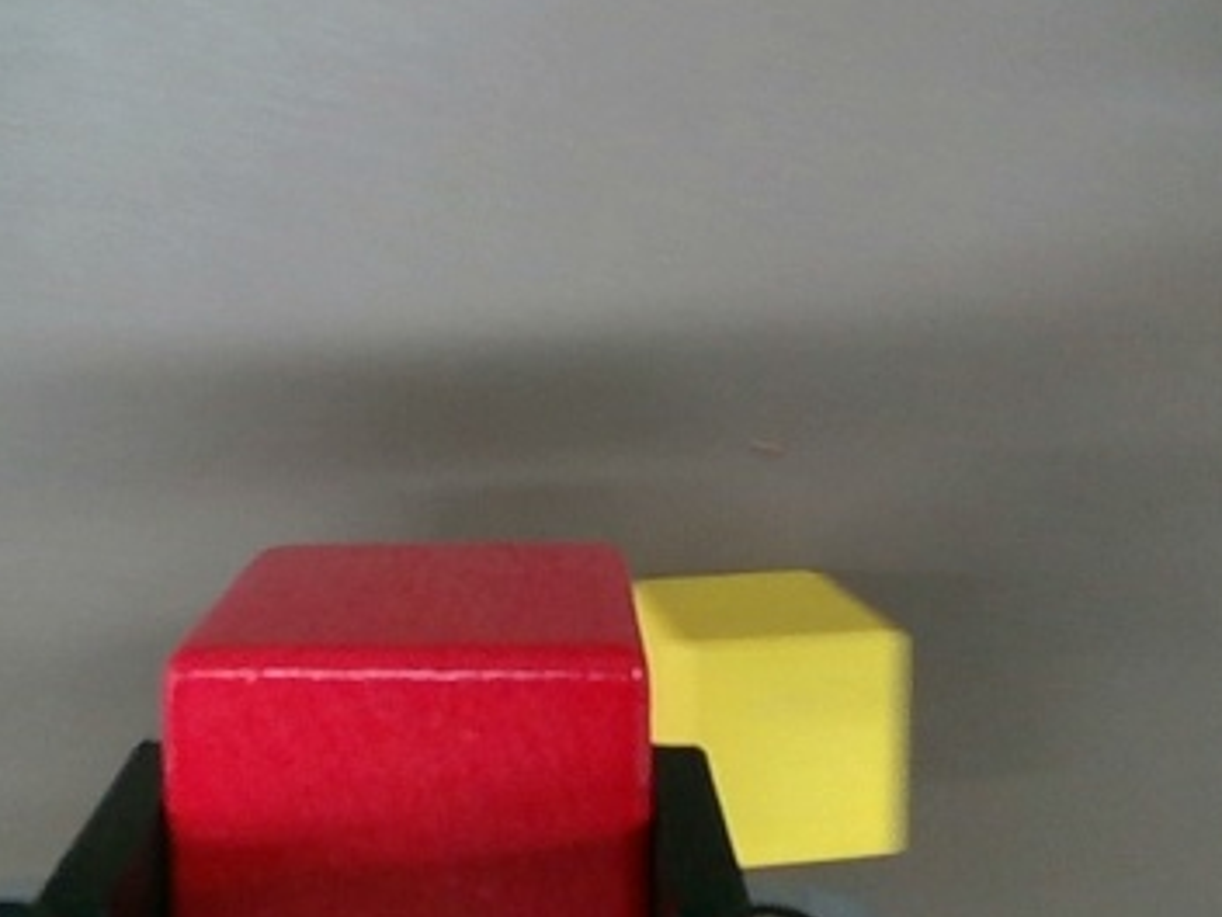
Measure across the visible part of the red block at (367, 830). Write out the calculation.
True size: about 4.9 cm
Endpoints: (171, 830), (647, 830)
Apparent size = 647 - 171 = 476 px
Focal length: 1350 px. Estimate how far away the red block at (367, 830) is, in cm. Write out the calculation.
Distance = focal length * true size / apparent size = 1350 * 4.9 / 476 = 13.9 cm
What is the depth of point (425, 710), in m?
0.138
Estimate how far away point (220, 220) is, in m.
0.297
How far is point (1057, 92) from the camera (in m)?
0.323
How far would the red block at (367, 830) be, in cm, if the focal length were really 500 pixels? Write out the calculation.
Distance = focal length * true size / apparent size = 500 * 4.9 / 476 = 5.1 cm
